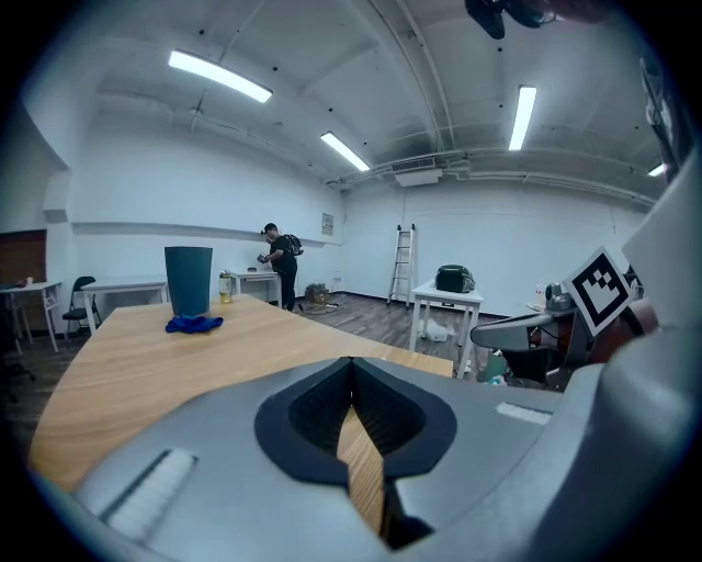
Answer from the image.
Operator: Would you say point (386,262) is behind point (463,173), depth-wise, from the camera's view? True or false?
Robot: true
Operator: Would you say point (244,159) is behind point (415,291), depth-wise, from the camera's view? True or false?
Robot: true
Operator: Would you say point (205,245) is behind point (248,243), depth-wise, from the camera's view? True or false?
Robot: false
Operator: Tell me the distance from the viewpoint to point (247,179). Report lengths in meters.
Robot: Somewhere near 2.45 m.
Operator: Please compute the straight-line distance between point (463,173) and point (205,245). Report lengths in meters.
Robot: It comes to 4.81 m.
Operator: Calculate the distance from point (248,243) to point (415,291). Report lengths in meters.
Robot: Close to 2.88 m.
